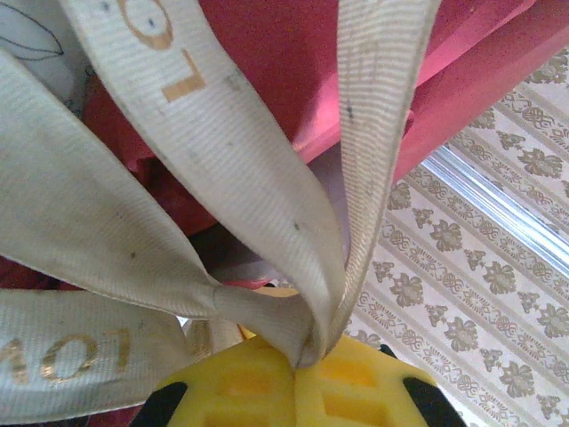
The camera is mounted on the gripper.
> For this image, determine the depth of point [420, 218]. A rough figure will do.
715 mm
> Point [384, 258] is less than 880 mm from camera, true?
Yes
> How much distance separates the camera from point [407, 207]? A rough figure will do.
717 mm
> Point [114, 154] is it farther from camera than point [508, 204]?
No
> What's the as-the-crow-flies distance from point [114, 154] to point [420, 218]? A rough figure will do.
717 mm
